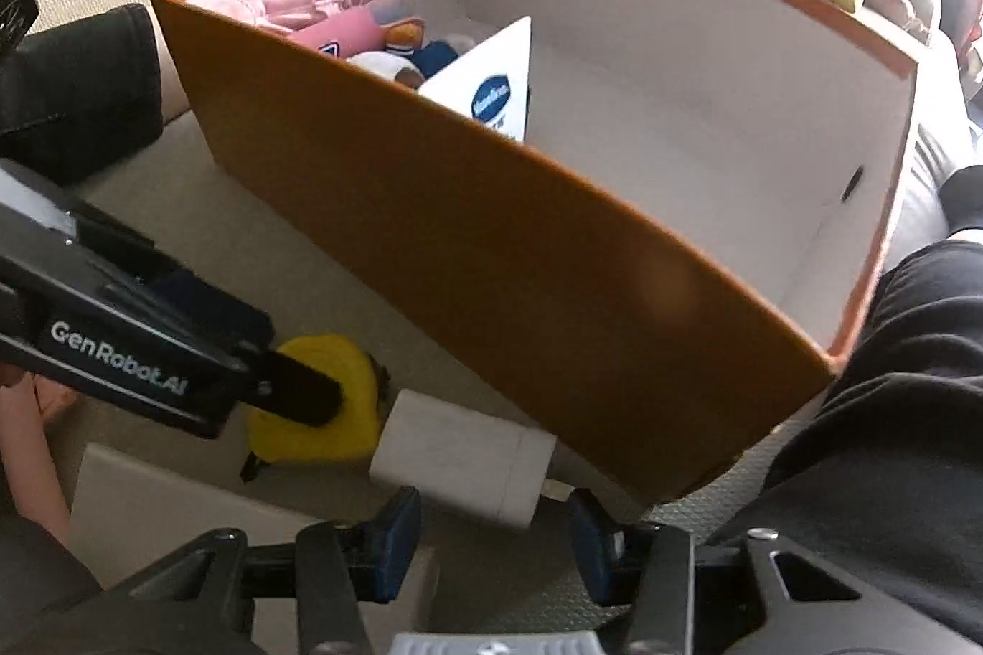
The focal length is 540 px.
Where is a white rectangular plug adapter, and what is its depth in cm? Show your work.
Pixel: (463, 455)
Edge pixels: (381, 434), (542, 484)
Span in the image = √((542 − 381)² + (484 − 434)²) = 169 px
Physical span ≈ 5.2 cm
Distance = focal length × physical span / span in the image = 540 × 5.2 / 169 = 16.6 cm
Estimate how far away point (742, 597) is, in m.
0.072
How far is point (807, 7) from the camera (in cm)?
17.3
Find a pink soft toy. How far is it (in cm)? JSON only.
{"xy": [319, 4], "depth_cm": 18.8}
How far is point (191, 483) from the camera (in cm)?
16.3
